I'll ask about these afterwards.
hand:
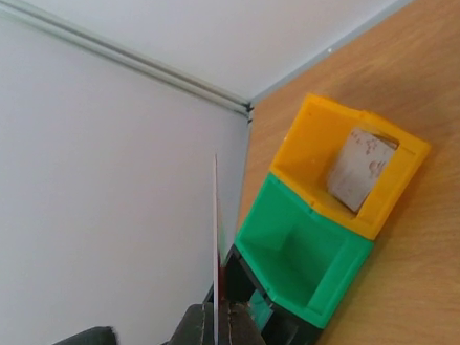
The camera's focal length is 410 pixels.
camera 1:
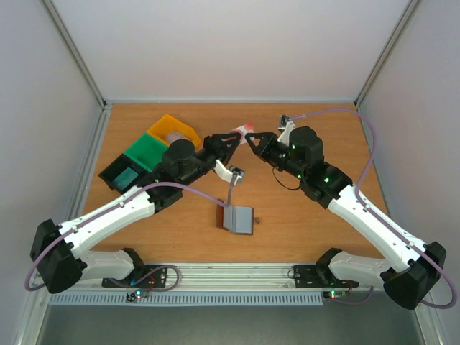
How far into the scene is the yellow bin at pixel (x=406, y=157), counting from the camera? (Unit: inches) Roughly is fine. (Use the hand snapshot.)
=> roughly 17 in
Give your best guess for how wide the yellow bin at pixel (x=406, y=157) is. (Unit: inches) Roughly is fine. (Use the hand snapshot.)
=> roughly 5 in
